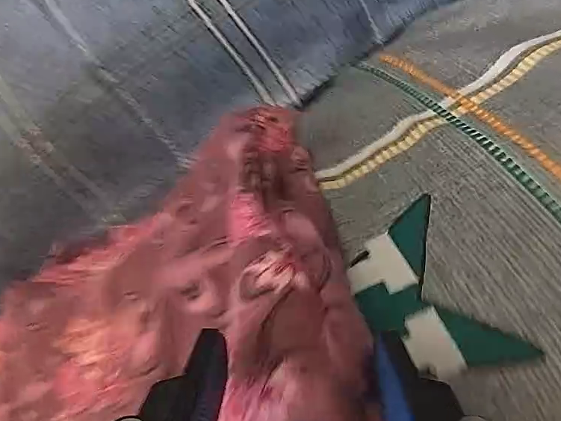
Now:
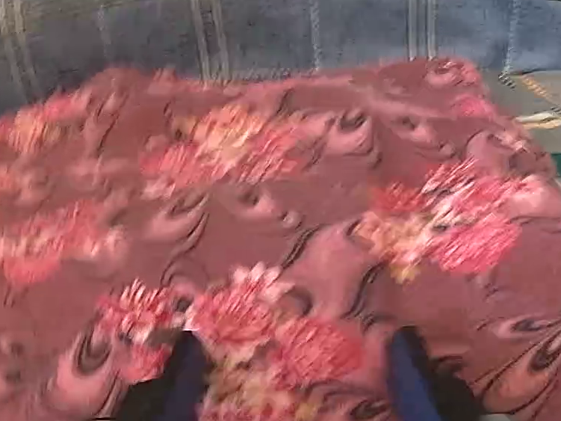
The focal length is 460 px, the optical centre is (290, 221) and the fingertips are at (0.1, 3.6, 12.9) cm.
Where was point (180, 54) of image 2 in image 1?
[68, 213]
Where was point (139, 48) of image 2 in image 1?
[36, 228]
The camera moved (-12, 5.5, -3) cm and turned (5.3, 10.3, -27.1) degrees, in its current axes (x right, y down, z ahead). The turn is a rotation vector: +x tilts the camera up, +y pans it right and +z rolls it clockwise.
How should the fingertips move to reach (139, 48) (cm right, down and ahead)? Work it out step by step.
Same point in image 1: (36, 228)
Lens distortion: too large to triangulate
Depth ≈ 30.2 cm
Right of the camera ≈ -10.9 cm
Down from the camera ≈ -12.5 cm
Offset = (right, down, depth) − fingertips = (-10.9, -12.5, 30.2) − (0.1, 3.6, 12.9) = (-11.0, -16.1, 17.3) cm
Between the fingers? no
